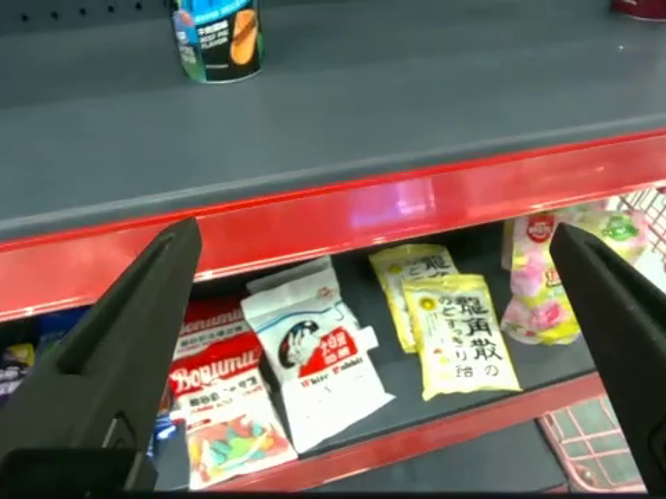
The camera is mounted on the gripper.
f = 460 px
Looking at the shelf at pixel (318,130) and pixel (274,68), what sits nearer the lens is the shelf at pixel (318,130).
Looking at pixel (552,462) and pixel (373,452), what sits nearer the lens is pixel (373,452).
Looking at pixel (350,47) and pixel (268,397), what sits nearer the lens is pixel (350,47).
Looking at pixel (54,38) and pixel (264,125), what sits nearer the lens is pixel (264,125).
Between pixel (274,68) and the shelf at pixel (318,130), the distance is 10.5 cm.
